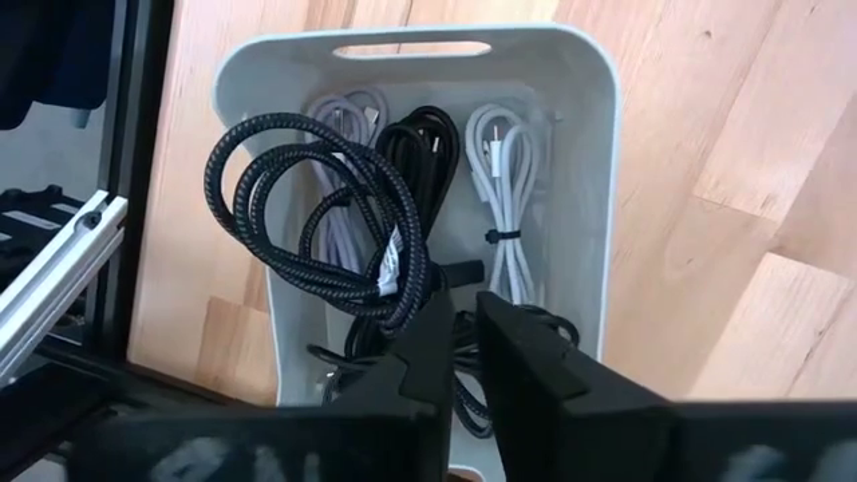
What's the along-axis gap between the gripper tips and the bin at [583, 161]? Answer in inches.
Approximately 3 in
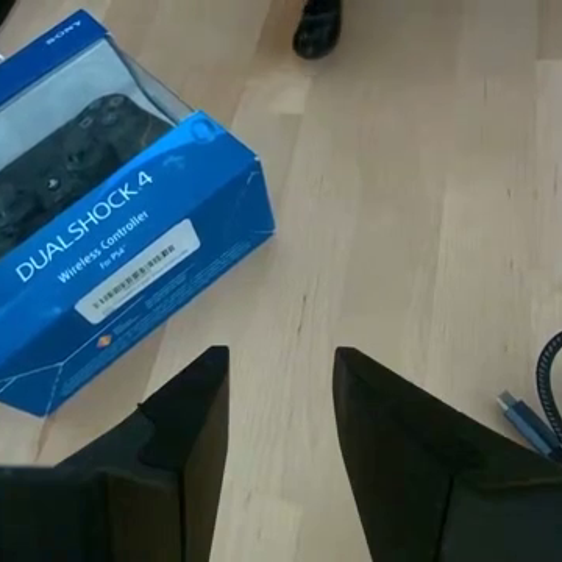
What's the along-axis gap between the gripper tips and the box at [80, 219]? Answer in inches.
Approximately 6 in
